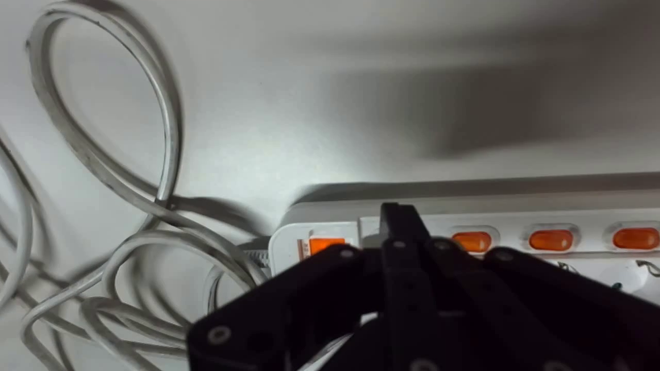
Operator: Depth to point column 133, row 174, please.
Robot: 26.5cm
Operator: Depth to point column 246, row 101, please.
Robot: 24.0cm
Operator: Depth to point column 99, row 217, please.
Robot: 28.0cm
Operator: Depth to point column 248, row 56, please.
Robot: 23.1cm
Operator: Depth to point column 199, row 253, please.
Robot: 23.2cm
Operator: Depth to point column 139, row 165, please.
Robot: 26.3cm
